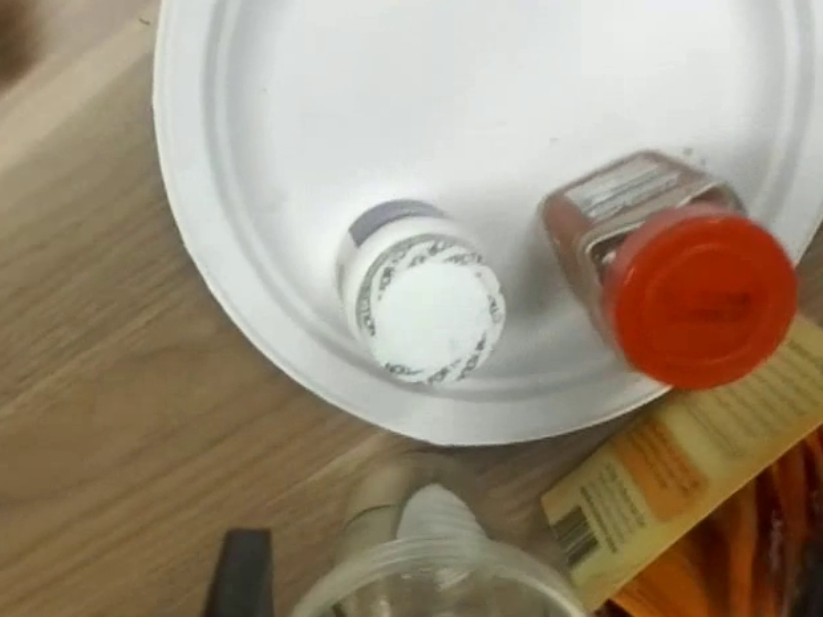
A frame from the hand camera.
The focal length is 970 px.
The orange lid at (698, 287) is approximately 0.045 m in width.
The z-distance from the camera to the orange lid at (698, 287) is 0.234 m.
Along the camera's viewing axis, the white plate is 0.318 m out.
